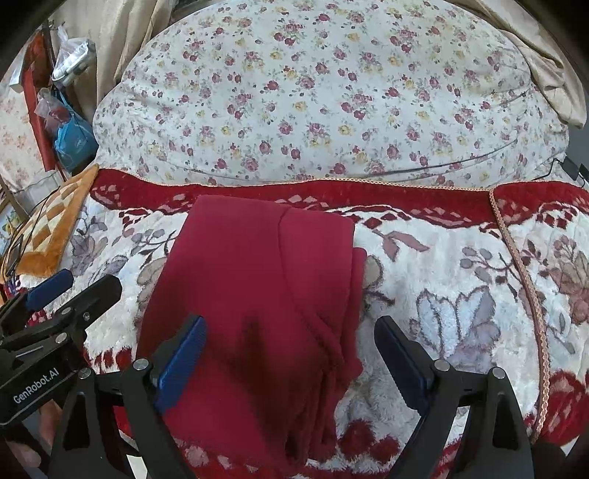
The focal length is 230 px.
Is point (413, 170) in excess of 16 cm from the lens?
Yep

Depth estimate for point (236, 75), please. Use cm. Number only.
39.0

I'd like to know the distance between point (431, 345) and point (471, 359). Use cm. Number only.
5.3

Find the distance between point (471, 359) and the camera. Use cm. Number only.
15.4

Depth to point (470, 320), please. Use cm. Number only.
18.1

